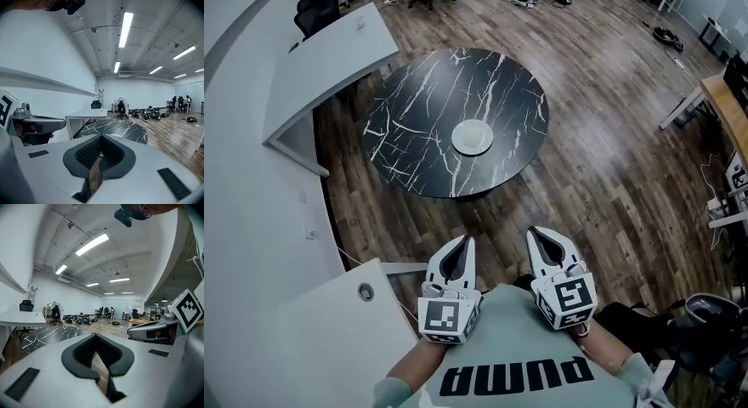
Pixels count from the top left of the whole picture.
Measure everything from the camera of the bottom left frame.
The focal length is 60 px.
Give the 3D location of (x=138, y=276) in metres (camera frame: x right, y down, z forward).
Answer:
(2.838, -2.184, 3.976)

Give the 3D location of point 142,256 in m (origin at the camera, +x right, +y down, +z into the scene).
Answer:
(2.057, -2.372, 2.175)

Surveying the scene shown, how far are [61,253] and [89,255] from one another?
124.8 cm

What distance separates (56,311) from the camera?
88.54 inches

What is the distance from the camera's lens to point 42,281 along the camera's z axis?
2.570m

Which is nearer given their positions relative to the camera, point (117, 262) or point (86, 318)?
point (117, 262)

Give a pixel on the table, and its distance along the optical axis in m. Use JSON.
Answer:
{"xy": [50, 334], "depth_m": 0.494}

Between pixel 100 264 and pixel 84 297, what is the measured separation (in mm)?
3910

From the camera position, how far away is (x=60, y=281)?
147.19 inches

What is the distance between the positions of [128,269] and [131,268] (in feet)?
0.692

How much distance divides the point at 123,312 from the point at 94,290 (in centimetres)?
408.3

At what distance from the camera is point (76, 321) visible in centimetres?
334.5

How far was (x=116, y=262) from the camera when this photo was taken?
2916 millimetres

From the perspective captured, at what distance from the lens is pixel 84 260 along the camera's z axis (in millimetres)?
2564

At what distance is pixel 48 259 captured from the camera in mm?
1780

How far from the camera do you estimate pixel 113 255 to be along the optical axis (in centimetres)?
225.2

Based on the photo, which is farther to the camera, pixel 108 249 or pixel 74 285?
pixel 74 285

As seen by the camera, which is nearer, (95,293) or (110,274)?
(110,274)
